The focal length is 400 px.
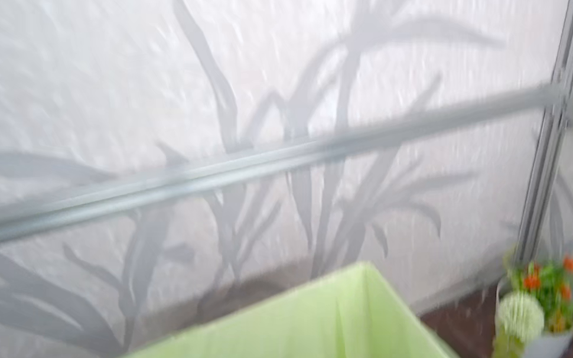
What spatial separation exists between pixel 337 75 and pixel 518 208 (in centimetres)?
54.7

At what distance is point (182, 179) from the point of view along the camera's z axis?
508 mm

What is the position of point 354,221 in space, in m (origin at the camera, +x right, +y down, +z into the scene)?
(0.120, 0.068, 0.672)

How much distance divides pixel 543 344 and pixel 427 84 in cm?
42.3

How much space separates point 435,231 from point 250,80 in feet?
1.513

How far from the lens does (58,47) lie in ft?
1.466

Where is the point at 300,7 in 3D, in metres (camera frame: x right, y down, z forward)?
(0.022, -0.200, 0.499)

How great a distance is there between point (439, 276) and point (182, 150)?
1.897 feet

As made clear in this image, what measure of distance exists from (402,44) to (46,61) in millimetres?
430

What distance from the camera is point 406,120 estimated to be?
60.8cm

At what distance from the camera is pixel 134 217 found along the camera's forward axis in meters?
0.546

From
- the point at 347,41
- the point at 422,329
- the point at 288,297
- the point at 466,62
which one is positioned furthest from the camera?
the point at 466,62

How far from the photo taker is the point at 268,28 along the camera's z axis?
49.8 cm

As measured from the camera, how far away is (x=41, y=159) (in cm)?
48.6

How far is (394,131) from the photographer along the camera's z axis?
23.43 inches

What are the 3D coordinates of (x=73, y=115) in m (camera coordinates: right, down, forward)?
(-0.224, -0.065, 0.477)

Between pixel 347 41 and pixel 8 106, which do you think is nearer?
pixel 8 106

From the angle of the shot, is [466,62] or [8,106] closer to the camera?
[8,106]

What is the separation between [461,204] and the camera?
29.26 inches

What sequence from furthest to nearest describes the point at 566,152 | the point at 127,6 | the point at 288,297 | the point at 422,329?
the point at 566,152, the point at 127,6, the point at 288,297, the point at 422,329

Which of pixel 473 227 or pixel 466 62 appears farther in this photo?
pixel 473 227

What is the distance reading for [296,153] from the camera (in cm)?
54.6

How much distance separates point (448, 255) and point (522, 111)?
1.007 feet
